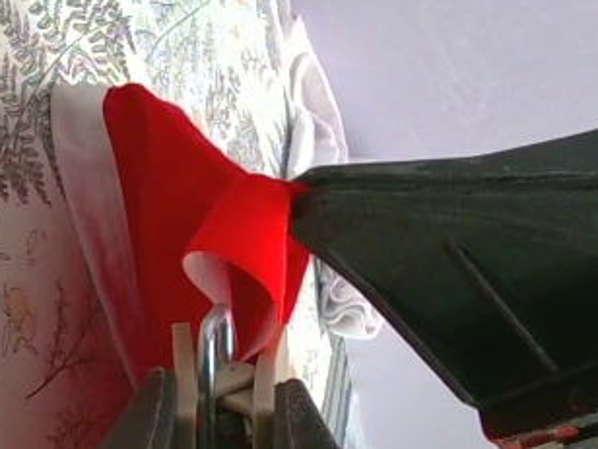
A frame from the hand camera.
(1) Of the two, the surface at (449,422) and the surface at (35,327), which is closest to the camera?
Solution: The surface at (35,327).
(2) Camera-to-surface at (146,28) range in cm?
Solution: 37.3 cm.
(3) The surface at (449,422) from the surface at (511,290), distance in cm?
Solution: 72.6 cm.
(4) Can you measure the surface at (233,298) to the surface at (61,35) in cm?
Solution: 16.0 cm.
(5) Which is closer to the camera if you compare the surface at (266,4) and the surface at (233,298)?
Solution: The surface at (233,298).
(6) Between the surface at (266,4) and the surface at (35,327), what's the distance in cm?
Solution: 51.3 cm.
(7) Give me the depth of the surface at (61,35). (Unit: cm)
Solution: 27.8 cm.
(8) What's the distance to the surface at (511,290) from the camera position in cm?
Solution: 19.7 cm.
